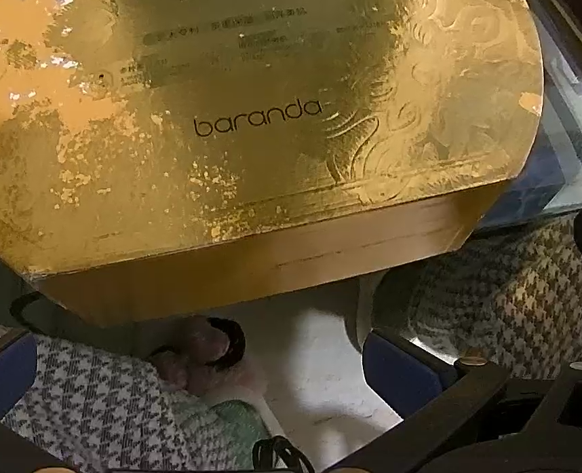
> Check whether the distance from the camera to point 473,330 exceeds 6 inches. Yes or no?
Yes
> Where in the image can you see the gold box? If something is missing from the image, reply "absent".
233,82
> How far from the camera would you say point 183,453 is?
11.0 inches
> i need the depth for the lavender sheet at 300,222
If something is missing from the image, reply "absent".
absent
